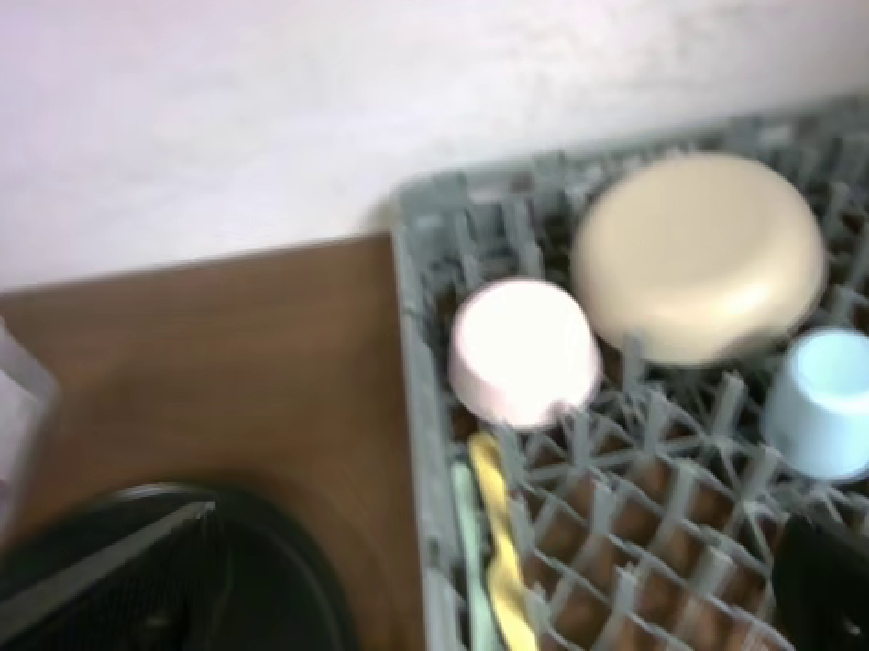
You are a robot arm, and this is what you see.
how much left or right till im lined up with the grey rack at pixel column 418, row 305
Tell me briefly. Probably 0.069 m to the left.
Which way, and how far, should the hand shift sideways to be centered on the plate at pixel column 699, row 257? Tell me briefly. About 0.145 m to the right.
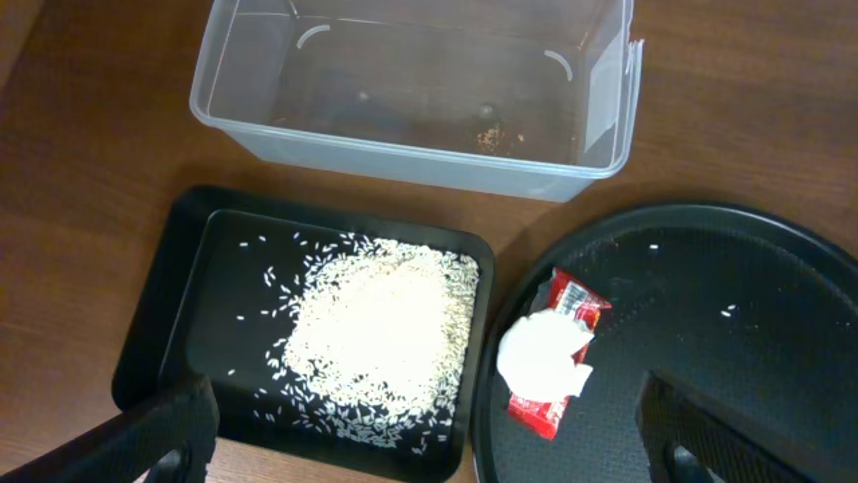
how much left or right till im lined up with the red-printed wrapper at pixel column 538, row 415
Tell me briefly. Probably 0.085 m to the right.
